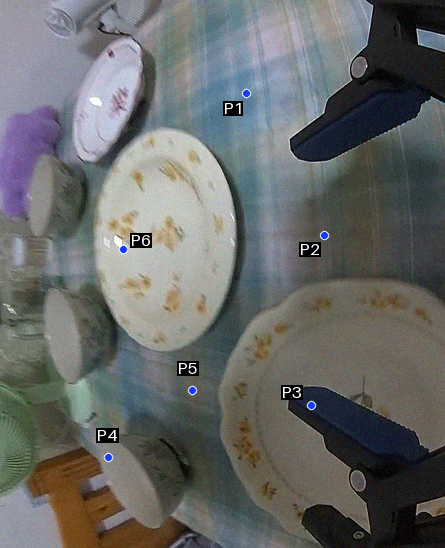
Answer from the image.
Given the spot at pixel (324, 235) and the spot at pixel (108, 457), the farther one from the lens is the spot at pixel (108, 457).
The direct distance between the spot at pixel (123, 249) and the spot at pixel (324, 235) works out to 22.3 cm.
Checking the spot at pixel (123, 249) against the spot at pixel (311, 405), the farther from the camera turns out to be the spot at pixel (123, 249).
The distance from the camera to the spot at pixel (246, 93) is 23.7 cm.
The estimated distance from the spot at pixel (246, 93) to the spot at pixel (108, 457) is 41.9 cm.
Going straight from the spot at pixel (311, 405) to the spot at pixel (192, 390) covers 22.5 cm.
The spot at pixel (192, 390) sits 30.2 cm from the camera.
